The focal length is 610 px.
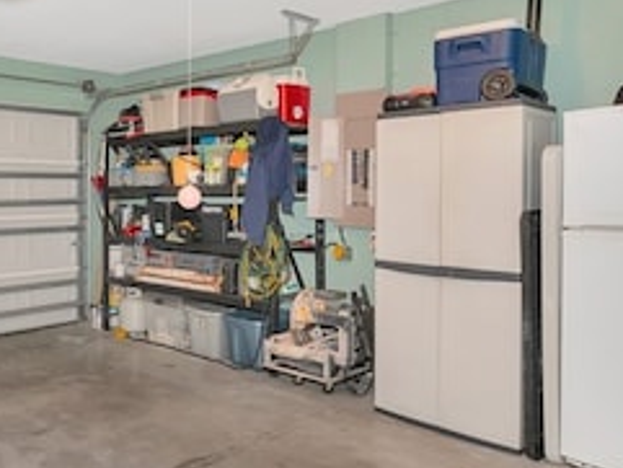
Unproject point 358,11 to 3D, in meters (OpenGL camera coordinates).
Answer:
(0.27, 1.74, -4.99)

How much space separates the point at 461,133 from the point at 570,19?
114 cm

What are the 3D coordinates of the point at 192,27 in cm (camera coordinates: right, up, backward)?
(-103, 176, -501)

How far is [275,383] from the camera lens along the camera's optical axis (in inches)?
191

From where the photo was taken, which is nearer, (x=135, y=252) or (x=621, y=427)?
(x=621, y=427)

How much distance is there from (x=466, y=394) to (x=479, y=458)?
37 cm

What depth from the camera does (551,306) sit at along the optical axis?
390 cm

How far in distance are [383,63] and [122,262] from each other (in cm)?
319

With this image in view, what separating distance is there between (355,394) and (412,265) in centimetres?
118

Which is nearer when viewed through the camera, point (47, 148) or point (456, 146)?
point (456, 146)

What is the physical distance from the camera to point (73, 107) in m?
6.32

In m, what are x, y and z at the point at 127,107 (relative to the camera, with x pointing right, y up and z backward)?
(-2.07, 1.43, -6.46)

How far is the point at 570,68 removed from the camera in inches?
179

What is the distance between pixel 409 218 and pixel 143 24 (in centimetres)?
259

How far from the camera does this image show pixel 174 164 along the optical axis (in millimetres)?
5710

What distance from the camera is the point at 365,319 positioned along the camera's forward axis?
5135 mm

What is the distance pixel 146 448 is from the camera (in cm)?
338

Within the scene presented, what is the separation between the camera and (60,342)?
18.4 ft

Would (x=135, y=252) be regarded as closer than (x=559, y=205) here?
No

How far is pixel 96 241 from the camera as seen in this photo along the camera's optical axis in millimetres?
6591

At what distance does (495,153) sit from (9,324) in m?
4.65
